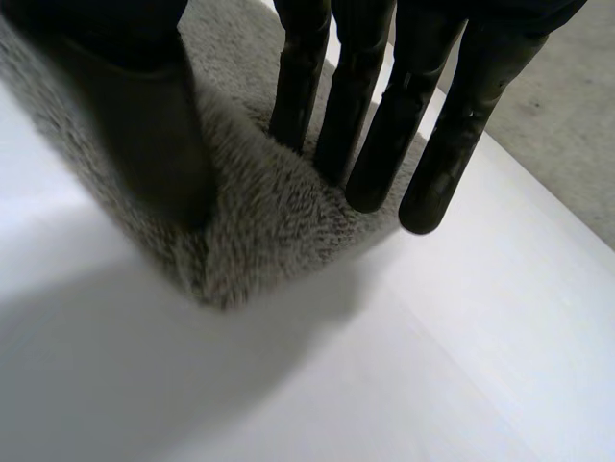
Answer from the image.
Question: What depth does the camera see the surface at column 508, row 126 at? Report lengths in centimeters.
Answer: About 61.7 cm.

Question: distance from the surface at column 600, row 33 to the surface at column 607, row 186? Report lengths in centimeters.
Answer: It's about 21.6 cm.

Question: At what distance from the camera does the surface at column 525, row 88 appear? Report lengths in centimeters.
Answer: The camera is 59.1 cm from the surface at column 525, row 88.

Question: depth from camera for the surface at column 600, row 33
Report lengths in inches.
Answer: 20.7 in, roughly.

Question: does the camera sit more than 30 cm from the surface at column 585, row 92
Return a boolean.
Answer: true

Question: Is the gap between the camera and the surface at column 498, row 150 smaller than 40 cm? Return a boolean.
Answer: false

